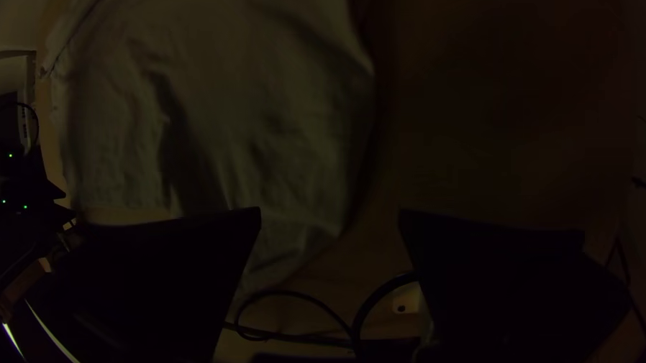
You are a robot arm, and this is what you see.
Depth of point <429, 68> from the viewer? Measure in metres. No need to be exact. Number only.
0.14

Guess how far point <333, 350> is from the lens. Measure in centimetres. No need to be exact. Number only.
26

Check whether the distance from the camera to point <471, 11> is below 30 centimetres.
Yes.

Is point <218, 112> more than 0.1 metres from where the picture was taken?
Yes.

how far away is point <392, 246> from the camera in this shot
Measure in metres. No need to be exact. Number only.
0.19

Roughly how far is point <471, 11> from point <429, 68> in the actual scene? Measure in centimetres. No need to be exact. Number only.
6

